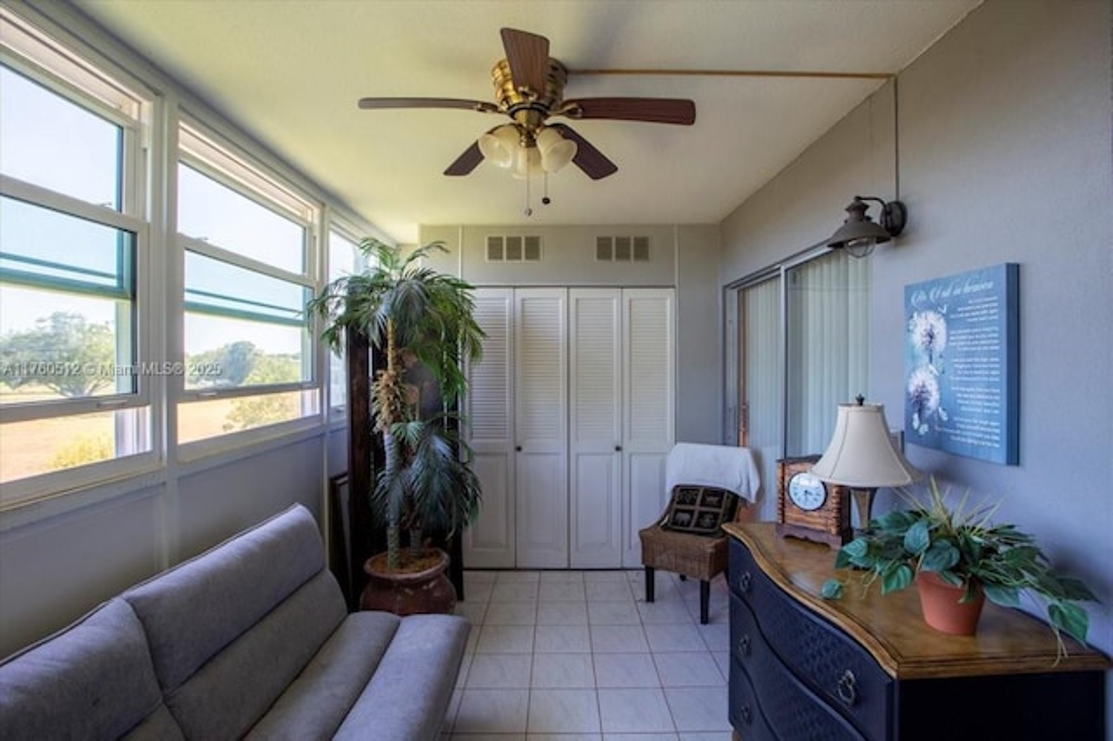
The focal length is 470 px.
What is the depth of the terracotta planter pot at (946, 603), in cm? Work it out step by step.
Endpoints: (915, 583), (983, 608)
Real size ≈ 16.9 cm
Size in the image = √((983 − 915)² + (608 − 583)²) = 72 px
Distance from the camera = focal length × real size / size in the image = 470 × 16.9 / 72 = 110.3 cm
